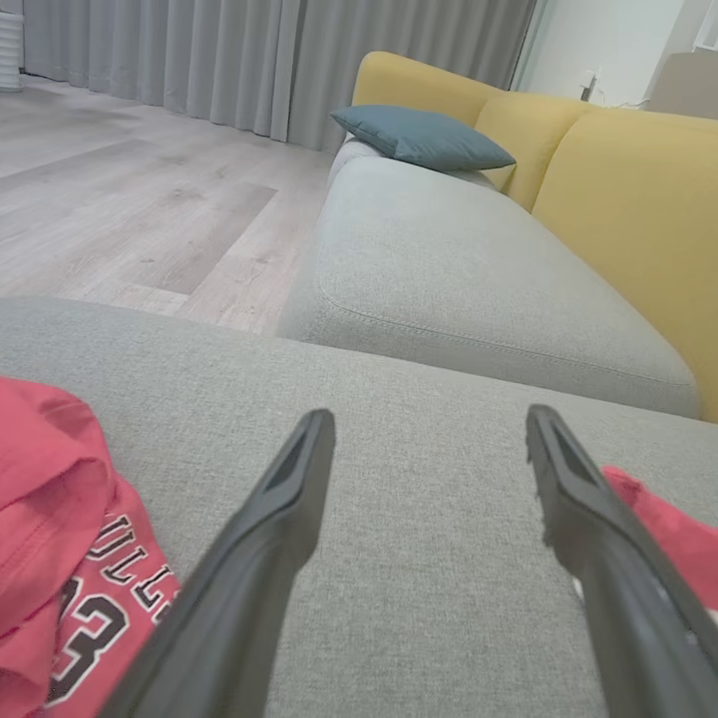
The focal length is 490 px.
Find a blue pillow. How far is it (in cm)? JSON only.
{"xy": [420, 138], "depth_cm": 149.5}
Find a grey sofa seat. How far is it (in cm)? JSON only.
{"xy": [433, 621], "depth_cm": 19.5}
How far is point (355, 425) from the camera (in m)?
0.293
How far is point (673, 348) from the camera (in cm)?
72.0
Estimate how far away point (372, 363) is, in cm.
38.9
